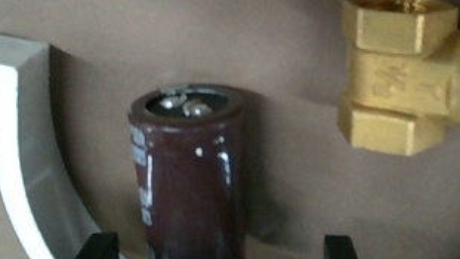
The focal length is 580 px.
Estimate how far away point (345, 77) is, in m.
0.154
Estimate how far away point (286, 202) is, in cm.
16.8
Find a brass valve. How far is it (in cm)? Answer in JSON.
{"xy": [425, 74], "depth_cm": 12.7}
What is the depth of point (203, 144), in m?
0.138
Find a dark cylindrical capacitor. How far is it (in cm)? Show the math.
Pixel: (185, 126)
Endpoints: (143, 210), (242, 206)
Apparent size = √((242 − 143)² + (210 − 206)²) = 99 px
Physical size ≈ 2.5 cm
Distance from the camera = focal length × physical size / apparent size = 580 × 2.5 / 99 = 14.6 cm
